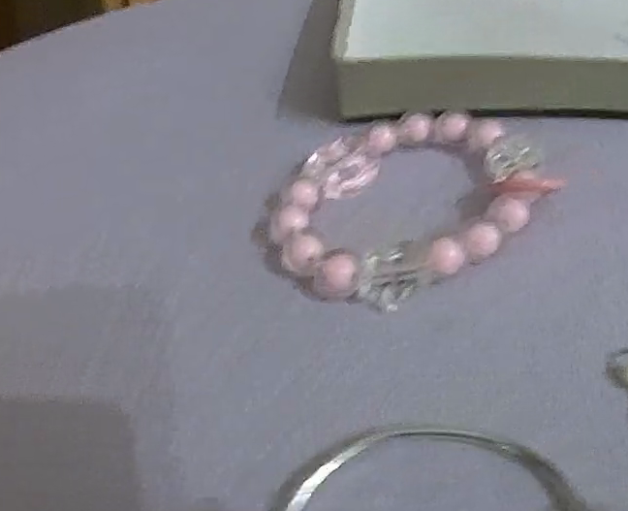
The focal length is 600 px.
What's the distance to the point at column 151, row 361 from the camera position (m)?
0.160 m.
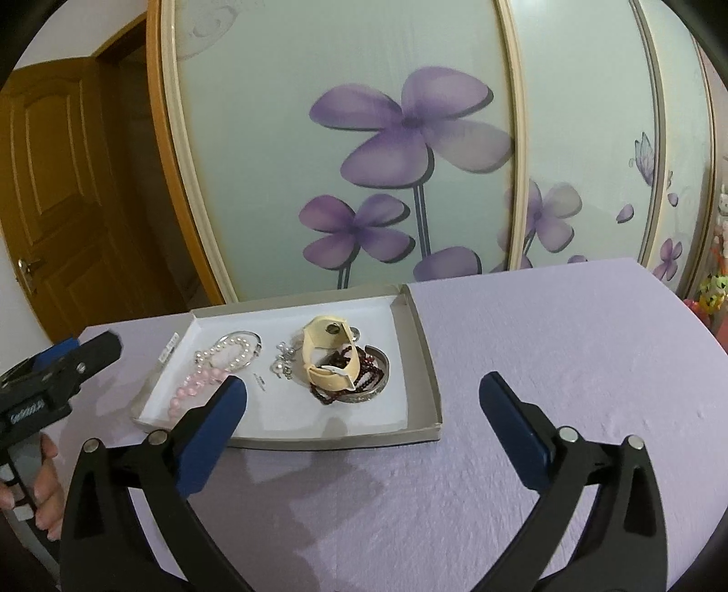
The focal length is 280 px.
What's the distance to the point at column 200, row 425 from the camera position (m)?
0.072 m.
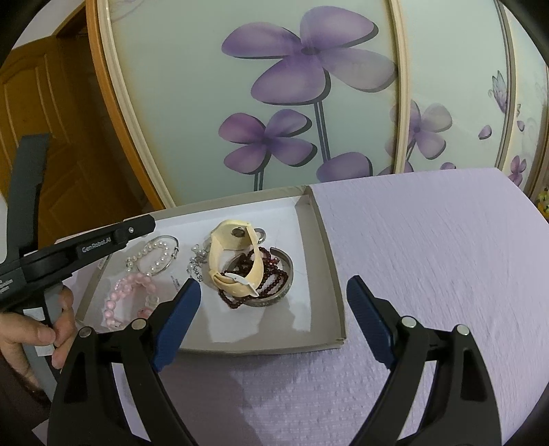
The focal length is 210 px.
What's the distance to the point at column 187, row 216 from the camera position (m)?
0.282 m.
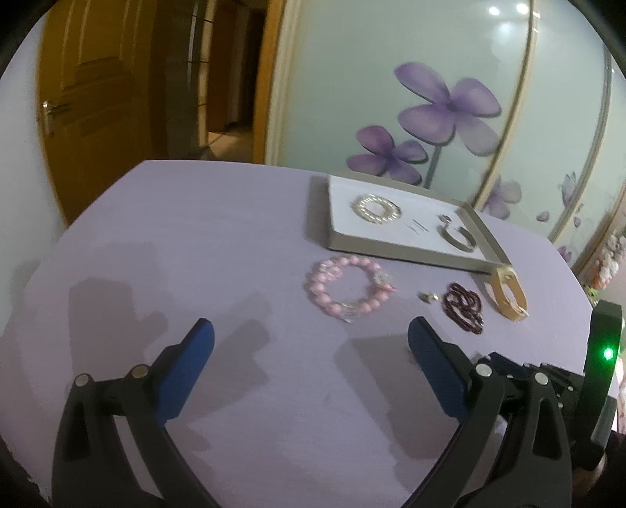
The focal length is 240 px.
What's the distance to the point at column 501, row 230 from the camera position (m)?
0.426 m.
